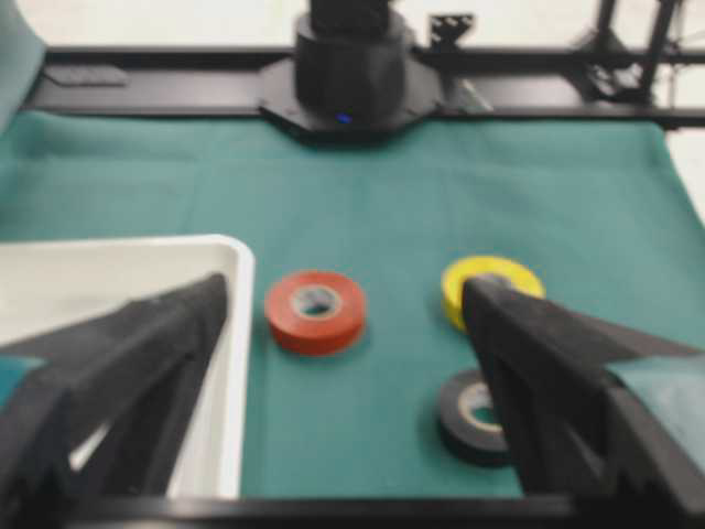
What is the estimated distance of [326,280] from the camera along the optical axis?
1.795 feet

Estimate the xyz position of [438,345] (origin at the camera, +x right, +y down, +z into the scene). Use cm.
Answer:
(7.1, 6.4, 51.8)

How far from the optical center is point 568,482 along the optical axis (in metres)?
0.12

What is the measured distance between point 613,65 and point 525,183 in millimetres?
330

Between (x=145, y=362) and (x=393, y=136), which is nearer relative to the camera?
(x=145, y=362)

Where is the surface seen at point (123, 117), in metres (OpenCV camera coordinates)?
(-0.241, -0.157, 0.773)

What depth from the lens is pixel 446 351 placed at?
51.3 centimetres

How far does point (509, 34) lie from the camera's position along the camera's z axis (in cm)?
250.4

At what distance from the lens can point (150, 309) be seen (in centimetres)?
13.2

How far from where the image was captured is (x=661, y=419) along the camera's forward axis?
8.8 centimetres

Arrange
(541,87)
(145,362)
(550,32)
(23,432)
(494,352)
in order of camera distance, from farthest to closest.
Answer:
(550,32)
(541,87)
(494,352)
(145,362)
(23,432)

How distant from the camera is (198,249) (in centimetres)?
54.7

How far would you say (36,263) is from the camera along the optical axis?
0.54 m

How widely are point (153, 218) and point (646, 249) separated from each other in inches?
17.24

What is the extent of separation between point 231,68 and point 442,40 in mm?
275

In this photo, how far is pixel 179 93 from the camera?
83.7 cm

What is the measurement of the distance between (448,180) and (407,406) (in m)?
0.29

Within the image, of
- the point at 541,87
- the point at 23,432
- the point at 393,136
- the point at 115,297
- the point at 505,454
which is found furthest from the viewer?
the point at 541,87

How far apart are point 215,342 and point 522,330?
0.07 meters

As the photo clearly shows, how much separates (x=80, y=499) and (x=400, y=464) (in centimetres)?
36.1

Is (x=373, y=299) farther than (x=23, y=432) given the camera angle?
Yes

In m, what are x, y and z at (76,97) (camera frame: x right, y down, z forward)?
(-0.311, -0.189, 0.819)
